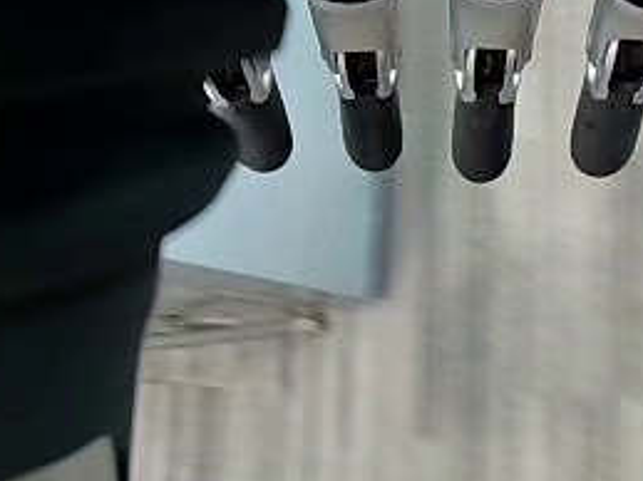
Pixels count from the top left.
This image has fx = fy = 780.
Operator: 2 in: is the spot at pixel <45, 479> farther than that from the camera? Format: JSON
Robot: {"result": true}
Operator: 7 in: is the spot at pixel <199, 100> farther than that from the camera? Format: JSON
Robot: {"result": false}
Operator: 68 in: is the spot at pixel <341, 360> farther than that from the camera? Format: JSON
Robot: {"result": false}
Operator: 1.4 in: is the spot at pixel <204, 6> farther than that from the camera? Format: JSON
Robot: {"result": true}
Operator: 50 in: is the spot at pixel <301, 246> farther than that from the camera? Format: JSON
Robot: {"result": false}
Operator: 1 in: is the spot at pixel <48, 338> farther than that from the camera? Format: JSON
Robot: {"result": true}
